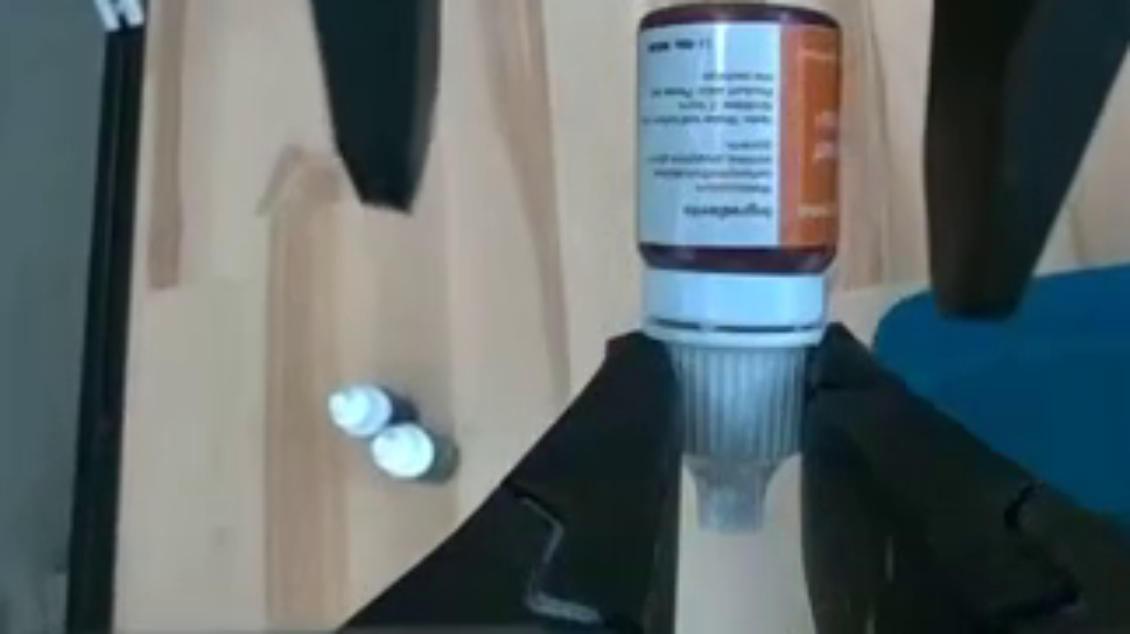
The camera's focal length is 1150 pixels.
**How long is the small red-labelled bottle physically?**
The actual length of the small red-labelled bottle is close to 46 millimetres.

**How far from the camera would you say the small red-labelled bottle is?**
The distance from the camera to the small red-labelled bottle is 97 millimetres.

**How much jaw opening does the small red-labelled bottle require?**
The width across the small red-labelled bottle works out to 16 millimetres.

